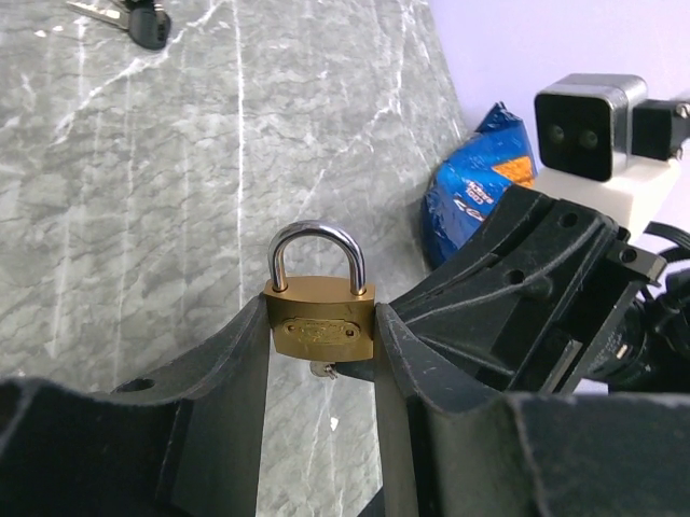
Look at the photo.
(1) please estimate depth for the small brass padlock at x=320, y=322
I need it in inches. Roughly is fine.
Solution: 5in
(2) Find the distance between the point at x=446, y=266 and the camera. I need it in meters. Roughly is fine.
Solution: 0.19m
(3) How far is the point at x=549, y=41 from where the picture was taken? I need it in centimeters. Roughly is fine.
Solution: 57cm
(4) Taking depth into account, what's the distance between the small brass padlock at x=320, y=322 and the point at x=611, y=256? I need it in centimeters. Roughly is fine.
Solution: 13cm
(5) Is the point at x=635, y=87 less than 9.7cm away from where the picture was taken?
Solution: No
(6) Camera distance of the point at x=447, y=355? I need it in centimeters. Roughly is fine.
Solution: 18cm
